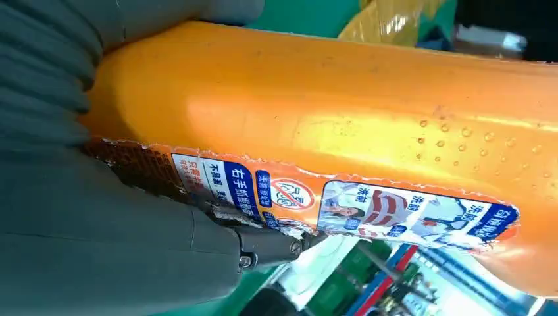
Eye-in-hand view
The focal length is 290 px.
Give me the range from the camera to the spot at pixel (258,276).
26.9 inches
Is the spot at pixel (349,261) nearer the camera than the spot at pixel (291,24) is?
no
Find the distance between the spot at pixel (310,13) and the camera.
15.3 inches
